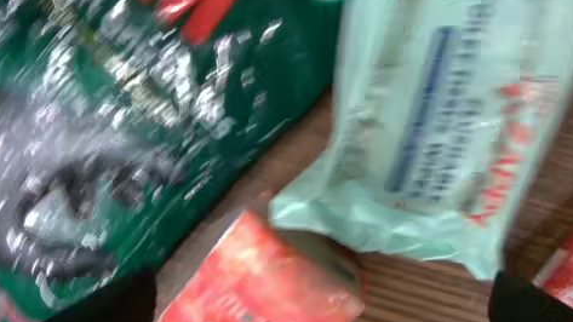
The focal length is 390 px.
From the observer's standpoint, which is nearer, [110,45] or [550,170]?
[550,170]

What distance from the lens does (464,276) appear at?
0.473 feet

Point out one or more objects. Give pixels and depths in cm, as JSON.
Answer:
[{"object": "green pouch", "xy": [121, 110], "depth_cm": 15.6}, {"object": "pale green pack", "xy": [471, 110], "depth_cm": 10.5}]

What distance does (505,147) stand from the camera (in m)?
0.10

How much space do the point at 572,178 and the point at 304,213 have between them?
9.3 cm

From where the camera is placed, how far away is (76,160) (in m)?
0.16

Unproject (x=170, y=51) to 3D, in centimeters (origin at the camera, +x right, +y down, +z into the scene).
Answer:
(-4.2, -4.0, 14.6)

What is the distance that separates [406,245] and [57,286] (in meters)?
0.15

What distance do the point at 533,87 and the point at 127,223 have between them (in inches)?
6.01

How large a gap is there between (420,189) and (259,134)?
0.206 feet

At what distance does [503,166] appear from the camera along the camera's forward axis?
10.6 centimetres

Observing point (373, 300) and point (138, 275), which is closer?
point (138, 275)

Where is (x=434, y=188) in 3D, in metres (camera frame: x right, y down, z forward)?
(0.043, 0.008, 0.112)

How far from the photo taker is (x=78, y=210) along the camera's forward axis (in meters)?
0.17

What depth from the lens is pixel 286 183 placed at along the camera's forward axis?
0.16 meters

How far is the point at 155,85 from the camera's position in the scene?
151 millimetres

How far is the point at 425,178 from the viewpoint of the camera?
0.11m
